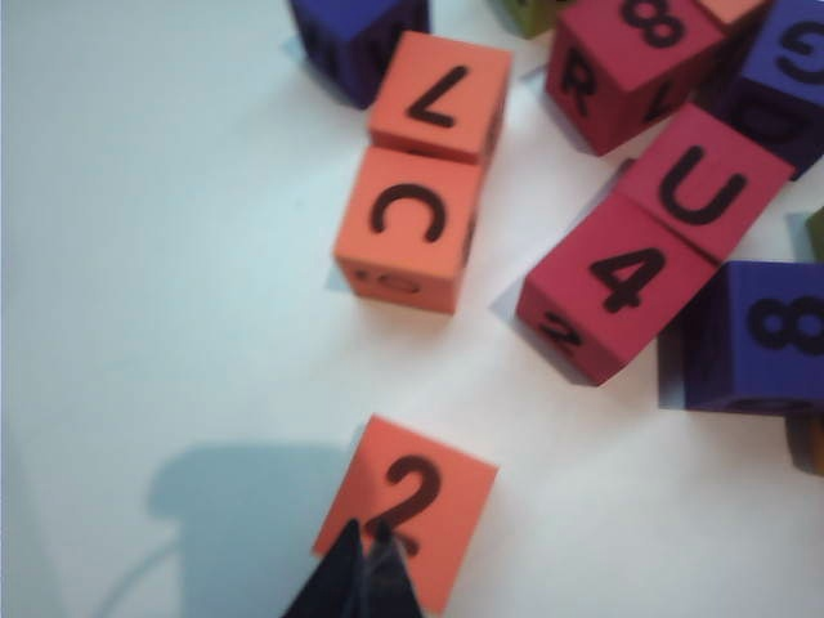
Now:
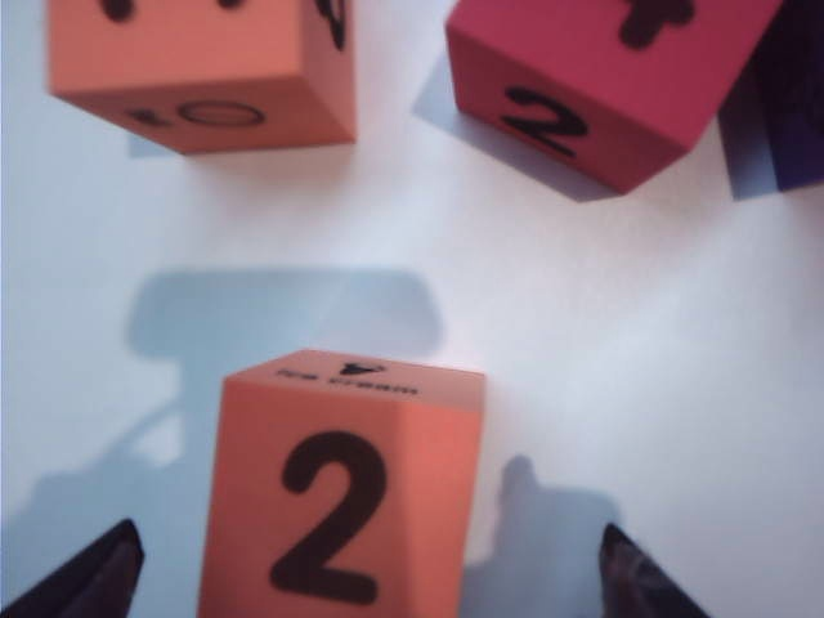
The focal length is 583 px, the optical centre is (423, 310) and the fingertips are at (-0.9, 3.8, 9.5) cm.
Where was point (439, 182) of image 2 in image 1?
[493, 353]
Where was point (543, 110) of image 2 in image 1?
[562, 328]
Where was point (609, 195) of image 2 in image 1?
[589, 384]
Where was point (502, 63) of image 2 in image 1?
[547, 301]
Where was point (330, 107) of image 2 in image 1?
[453, 296]
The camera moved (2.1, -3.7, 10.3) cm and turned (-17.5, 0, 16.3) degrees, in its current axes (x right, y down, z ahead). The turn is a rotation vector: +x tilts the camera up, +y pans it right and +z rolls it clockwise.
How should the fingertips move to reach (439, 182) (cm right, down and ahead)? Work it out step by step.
Same point in image 1: (493, 353)
Lens distortion: small
With the camera's turn undone = (493, 353) rotated by (17.5, 0, -16.3) degrees = (479, 152)
Disparity in x = 479 - 439 = 40 px
Pixels from centre = 479 - 423 = 56 px
Depth = (focal length * move right - pixels from centre * move ahead) / disparity = (583 * 2.1 - 56 * 10.3) / 40 = (1224.3 - 576.8) / 40 = 647.5 / 40 = 16.2 cm
Right of the camera = (x - centre x) * depth / focal length = (439 - 423) * 16.2 / 583 = 0.4 cm
Down from the camera = (y - centre y) * depth / focal length = (182 - 310) * 16.2 / 583 = -3.6 cm
Offset = (right, down, depth) - fingertips = (0.4, -3.6, 16.2) - (-0.9, 3.8, 9.5) = (1.3, -7.4, 6.7) cm
Is that point where the fingertips would close? no
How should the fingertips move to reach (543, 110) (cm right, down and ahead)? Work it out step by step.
Same point in image 1: (562, 328)
Lens distortion: small
With the camera's turn undone = (562, 328) rotated by (17.5, 0, -16.3) degrees = (542, 105)
Disparity in y = 105 - 110 = -5 px, too small to triangulate
Depth ~ 12.1 cm
Right of the camera = (x - centre x) * depth / focal length = (543 - 423) * 12.1 / 583 = 2.5 cm
Down from the camera = (y - centre y) * depth / focal length = (110 - 310) * 12.1 / 583 = -4.2 cm
Offset = (right, down, depth) - fingertips = (2.5, -4.2, 12.1) - (-0.9, 3.8, 9.5) = (3.4, -8.0, 2.6) cm
Is that point where the fingertips would close? no
